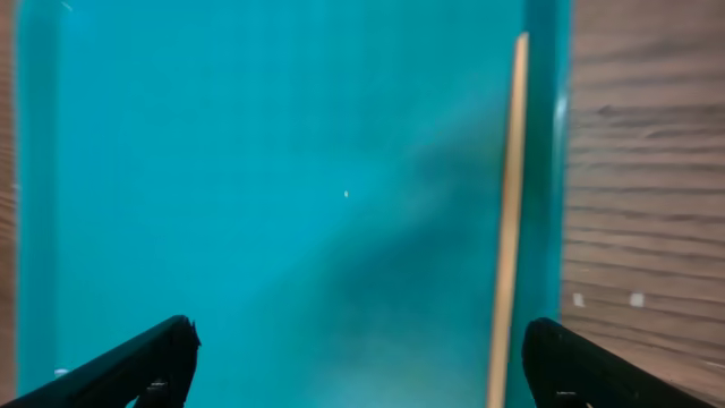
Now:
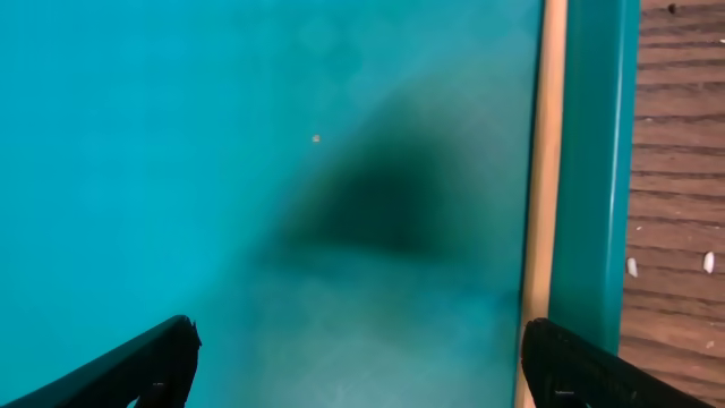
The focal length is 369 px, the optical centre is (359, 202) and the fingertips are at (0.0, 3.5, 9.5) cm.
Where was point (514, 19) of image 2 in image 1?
[489, 112]
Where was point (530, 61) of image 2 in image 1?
[499, 146]
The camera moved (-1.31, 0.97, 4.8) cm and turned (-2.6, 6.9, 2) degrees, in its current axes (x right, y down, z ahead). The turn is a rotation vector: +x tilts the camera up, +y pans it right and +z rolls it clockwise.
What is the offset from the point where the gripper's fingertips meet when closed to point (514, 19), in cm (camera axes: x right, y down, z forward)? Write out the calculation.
In image 1: (489, 112)
Lens distortion: small
Without the rotation = (489, 112) rotated by (2.6, -6.9, -2) degrees = (439, 94)
Parallax in x = 439 - 514 = -75 px
Pixels from centre = 439 - 359 = 80 px
Depth = (focal length * move right - pixels from centre * move ahead) / parallax = (369 * (-1.31) - 80 * 4.8) / (-75) = (-483.39 - 384) / (-75) = -867.39 / (-75) = 11.6 cm
Right of the camera = (x - centre x) * depth / focal length = (514 - 359) * 11.6 / 369 = 4.9 cm
Down from the camera = (y - centre y) * depth / focal length = (19 - 202) * 11.6 / 369 = -5.8 cm
From the fingertips = (right, down, depth) - fingertips = (4.9, -5.8, 11.6) - (0.0, 3.5, 9.5) = (4.9, -9.3, 2.1) cm
If I closed now, would that point be between the fingertips? no
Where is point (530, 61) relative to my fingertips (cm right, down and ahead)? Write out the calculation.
In image 1: (499, 146)
Lens distortion: small
Without the rotation = (499, 146) rotated by (2.6, -6.9, -2) degrees = (449, 127)
Parallax in x = 449 - 530 = -81 px
Pixels from centre = 449 - 359 = 90 px
Depth = (focal length * move right - pixels from centre * move ahead) / parallax = (369 * (-1.31) - 90 * 4.8) / (-81) = (-483.39 - 432) / (-81) = -915.39 / (-81) = 11.3 cm
Right of the camera = (x - centre x) * depth / focal length = (530 - 359) * 11.3 / 369 = 5.2 cm
Down from the camera = (y - centre y) * depth / focal length = (61 - 202) * 11.3 / 369 = -4.3 cm
From the fingertips = (right, down, depth) - fingertips = (5.2, -4.3, 11.3) - (0.0, 3.5, 9.5) = (5.2, -7.8, 1.8) cm
If I closed now, would that point be between the fingertips? no
